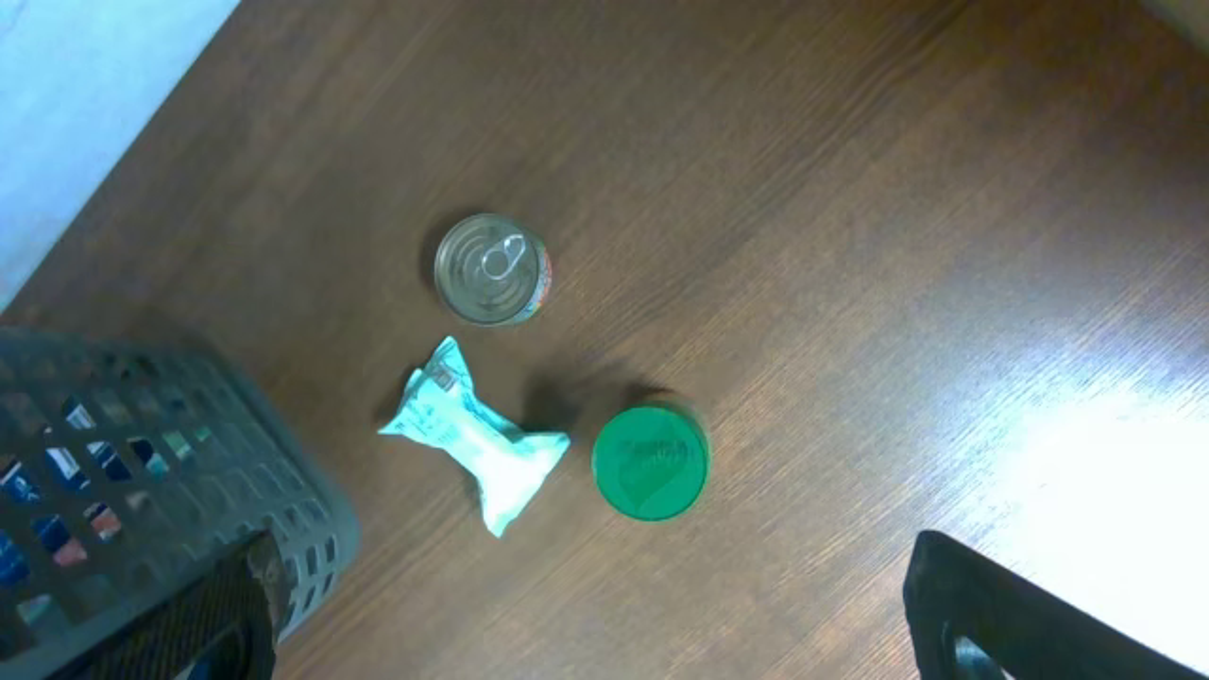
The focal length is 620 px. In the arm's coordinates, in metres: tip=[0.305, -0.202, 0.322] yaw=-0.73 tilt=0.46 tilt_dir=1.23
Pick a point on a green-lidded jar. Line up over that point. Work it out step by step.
Green-lidded jar: pixel (652, 442)
Where the gripper would land: (691, 388)
Gap right in the picture ≈ -0.018 m
Gap up in the picture ≈ -0.024 m
Picture right, in the arm's axes = (cos(yaw), sin(yaw)) = (cos(-0.73), sin(-0.73)) = (0.745, -0.667)
Picture up, in the arm's axes = (-sin(yaw), cos(yaw)) = (0.667, 0.745)
Move = gap right × picture right + gap up × picture up = -0.018 × (0.745, -0.667) + (-0.024) × (0.667, 0.745) = (-0.029, -0.006) m
Target = tip + move = (0.305, -0.202) + (-0.029, -0.006) = (0.276, -0.208) m
Length of the move = √((-0.029)² + (-0.006)²) = 0.030 m
Lined up before the move (within 0.02 m)? 0.030 ≥ 0.02, so no
